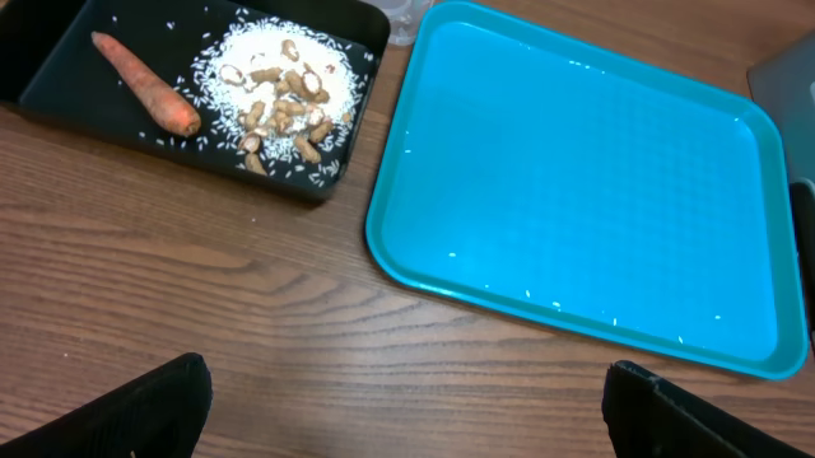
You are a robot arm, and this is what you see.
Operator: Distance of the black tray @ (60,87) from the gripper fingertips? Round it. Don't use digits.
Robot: thirty-nine centimetres
